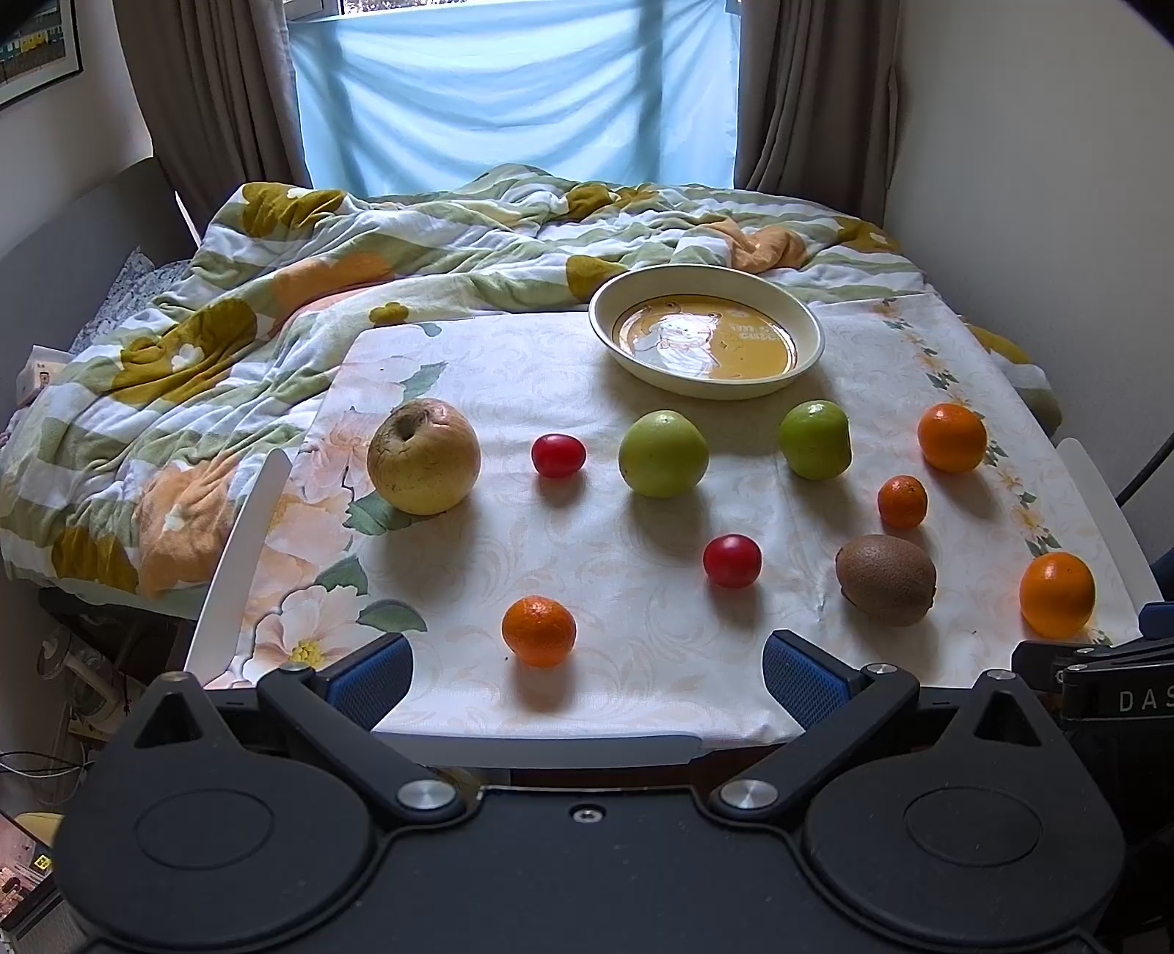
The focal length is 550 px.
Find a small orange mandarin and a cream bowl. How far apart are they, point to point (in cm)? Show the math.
Small orange mandarin: at (536, 627), depth ≈ 25.7 cm
Cream bowl: at (629, 289), depth ≈ 47.7 cm
Difference across the image ≈ 26.9 cm
Depth difference = 47.7 − 25.7 = 22.0 cm
Straight-line distance = √(difference across the image² + depth difference²) = √(26.9² + 22.0²) = 34.8 cm
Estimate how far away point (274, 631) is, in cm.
28.6
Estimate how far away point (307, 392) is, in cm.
73.2
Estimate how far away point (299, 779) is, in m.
0.058
